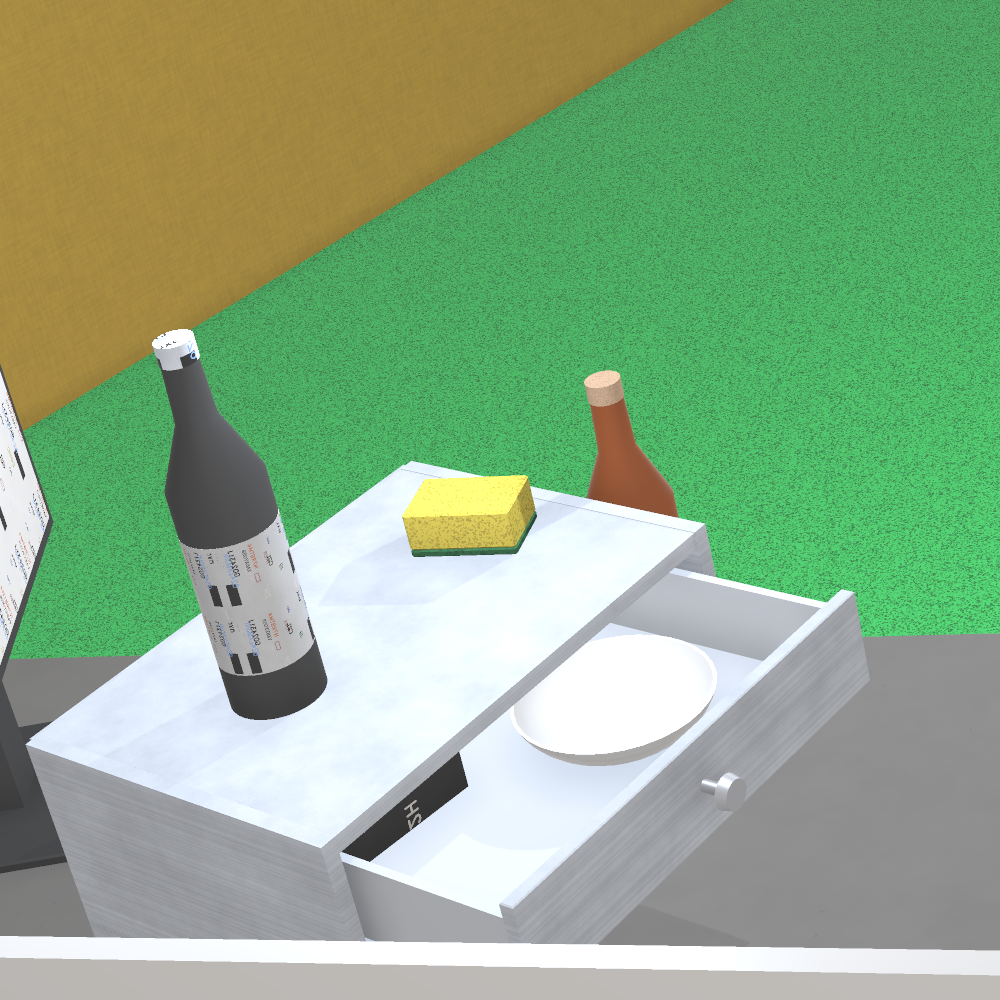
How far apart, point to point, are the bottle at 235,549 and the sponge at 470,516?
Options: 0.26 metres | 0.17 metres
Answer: 0.26 metres
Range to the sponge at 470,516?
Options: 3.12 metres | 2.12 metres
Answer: 2.12 metres
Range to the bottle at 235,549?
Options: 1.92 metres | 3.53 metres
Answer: 1.92 metres
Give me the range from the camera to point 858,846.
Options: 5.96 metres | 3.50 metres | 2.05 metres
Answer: 2.05 metres
